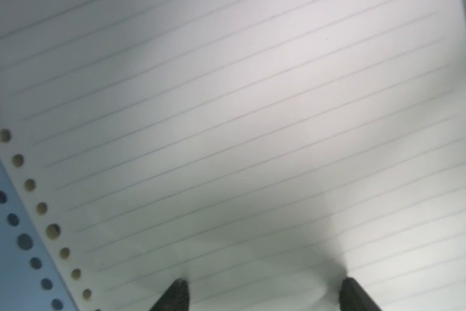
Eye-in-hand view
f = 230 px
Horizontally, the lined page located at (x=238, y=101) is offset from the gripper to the left.
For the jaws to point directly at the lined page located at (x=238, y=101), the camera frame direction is up.
